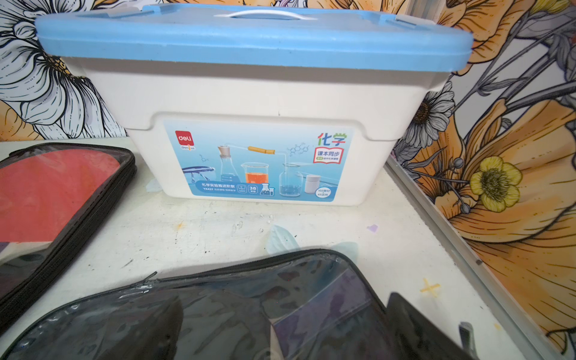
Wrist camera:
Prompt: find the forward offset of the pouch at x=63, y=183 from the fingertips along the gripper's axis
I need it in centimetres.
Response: 17.4

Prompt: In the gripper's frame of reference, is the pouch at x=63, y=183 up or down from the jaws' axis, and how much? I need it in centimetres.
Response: 2.4 down

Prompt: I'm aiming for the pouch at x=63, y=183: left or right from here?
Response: left

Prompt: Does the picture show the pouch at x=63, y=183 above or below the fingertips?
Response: above

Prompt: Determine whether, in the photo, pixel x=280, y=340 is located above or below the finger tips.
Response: below

